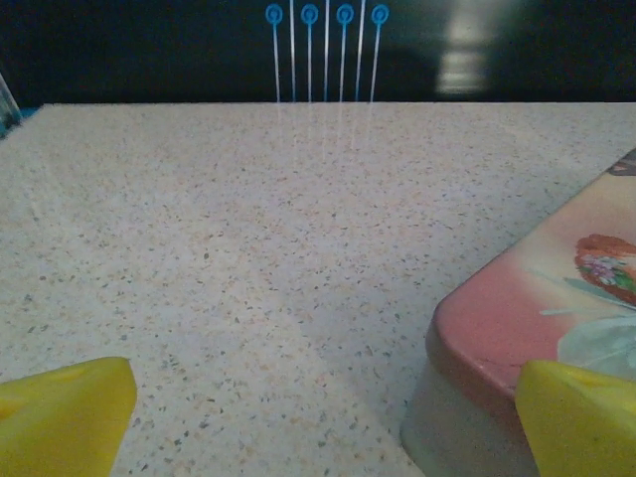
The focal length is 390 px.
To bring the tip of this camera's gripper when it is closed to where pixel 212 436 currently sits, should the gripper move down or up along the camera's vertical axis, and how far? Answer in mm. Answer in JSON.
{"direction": "down", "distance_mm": 53}

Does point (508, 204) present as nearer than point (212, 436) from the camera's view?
No

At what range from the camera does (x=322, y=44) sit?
0.422 m

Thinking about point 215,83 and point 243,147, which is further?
point 215,83

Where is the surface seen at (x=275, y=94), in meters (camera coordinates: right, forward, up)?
(-0.050, 0.455, 0.169)

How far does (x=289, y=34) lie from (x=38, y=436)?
43.2 centimetres

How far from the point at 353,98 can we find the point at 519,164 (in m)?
0.208

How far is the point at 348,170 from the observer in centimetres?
33.3

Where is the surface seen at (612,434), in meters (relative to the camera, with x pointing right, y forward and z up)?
(0.049, 0.064, -0.033)

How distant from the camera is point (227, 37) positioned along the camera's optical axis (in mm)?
413

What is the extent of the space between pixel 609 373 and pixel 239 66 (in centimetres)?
43.6

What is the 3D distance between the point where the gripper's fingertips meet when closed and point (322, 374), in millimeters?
105

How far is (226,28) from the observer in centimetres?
40.8

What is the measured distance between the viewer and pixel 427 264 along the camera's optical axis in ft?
0.817

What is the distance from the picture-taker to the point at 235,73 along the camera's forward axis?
17.23 inches

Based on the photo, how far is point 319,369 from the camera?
19.4 cm

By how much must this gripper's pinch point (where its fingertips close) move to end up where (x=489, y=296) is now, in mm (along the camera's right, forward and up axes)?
(53, 29, 16)

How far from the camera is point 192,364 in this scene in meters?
0.195

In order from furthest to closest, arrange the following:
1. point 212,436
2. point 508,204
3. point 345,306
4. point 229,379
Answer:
point 508,204 → point 345,306 → point 229,379 → point 212,436

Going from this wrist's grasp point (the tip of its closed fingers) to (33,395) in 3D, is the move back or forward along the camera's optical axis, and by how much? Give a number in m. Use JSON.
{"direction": "back", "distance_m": 0.022}

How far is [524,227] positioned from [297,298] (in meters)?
0.175

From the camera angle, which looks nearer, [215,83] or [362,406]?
[362,406]

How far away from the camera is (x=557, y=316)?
116mm

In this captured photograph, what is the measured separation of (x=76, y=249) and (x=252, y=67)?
28.2 cm

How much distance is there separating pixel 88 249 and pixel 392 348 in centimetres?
20.6

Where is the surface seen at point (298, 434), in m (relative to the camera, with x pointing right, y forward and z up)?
(-0.009, 0.170, -0.087)

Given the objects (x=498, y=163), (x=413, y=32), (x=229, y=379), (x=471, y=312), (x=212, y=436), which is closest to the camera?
(x=471, y=312)
